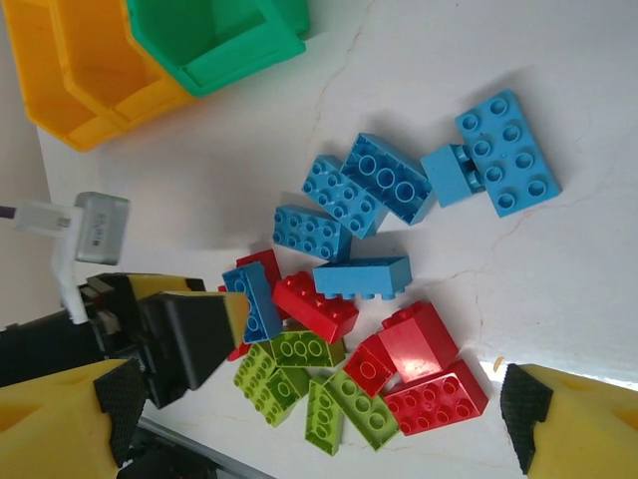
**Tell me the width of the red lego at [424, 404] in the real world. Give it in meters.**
The red lego at [424, 404]: about 0.034 meters.

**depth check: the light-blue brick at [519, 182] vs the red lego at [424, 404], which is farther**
The red lego is the farther one.

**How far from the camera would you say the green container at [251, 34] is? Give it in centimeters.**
That's 27.0 centimeters.

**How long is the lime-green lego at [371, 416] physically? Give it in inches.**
It comes to about 2.5 inches.

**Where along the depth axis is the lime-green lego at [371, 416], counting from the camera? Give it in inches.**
Roughly 11.9 inches.

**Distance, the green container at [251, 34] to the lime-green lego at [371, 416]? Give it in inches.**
Straight line: 11.6 inches.

